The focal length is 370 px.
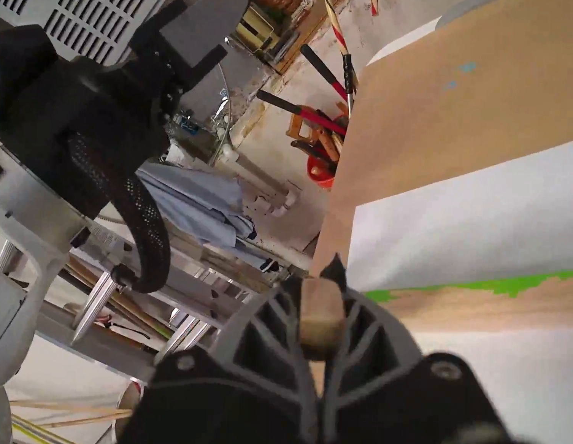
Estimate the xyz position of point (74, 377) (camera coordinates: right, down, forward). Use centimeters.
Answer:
(-105.2, 77.9, 178.5)

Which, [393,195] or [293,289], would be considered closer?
[293,289]

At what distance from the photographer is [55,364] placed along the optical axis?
1.706 metres

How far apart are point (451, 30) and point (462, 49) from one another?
42 mm

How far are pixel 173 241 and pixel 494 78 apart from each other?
49.84 inches

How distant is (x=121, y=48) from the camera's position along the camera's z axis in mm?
1128

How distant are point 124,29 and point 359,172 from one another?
1081 millimetres

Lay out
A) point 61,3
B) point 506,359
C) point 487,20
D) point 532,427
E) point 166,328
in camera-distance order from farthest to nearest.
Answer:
1. point 166,328
2. point 61,3
3. point 487,20
4. point 506,359
5. point 532,427

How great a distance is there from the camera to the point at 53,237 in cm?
19.2

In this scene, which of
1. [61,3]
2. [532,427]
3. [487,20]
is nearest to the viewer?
[532,427]

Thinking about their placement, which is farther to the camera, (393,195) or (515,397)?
(393,195)

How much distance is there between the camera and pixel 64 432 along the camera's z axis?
187.4 cm

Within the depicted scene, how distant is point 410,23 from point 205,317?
4.172 ft

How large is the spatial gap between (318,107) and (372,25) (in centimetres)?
35.9

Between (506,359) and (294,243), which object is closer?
(506,359)

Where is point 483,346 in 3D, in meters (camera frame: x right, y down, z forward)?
(0.119, 0.078, 0.215)

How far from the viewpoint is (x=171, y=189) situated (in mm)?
1092

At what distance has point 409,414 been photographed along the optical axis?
0.212 feet

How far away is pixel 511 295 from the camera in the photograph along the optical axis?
180 mm

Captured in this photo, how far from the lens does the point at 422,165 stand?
1.051 feet

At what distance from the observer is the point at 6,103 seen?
0.609 feet

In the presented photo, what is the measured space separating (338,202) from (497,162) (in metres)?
0.167

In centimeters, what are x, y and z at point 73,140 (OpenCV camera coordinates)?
(-9.4, -3.5, 15.8)
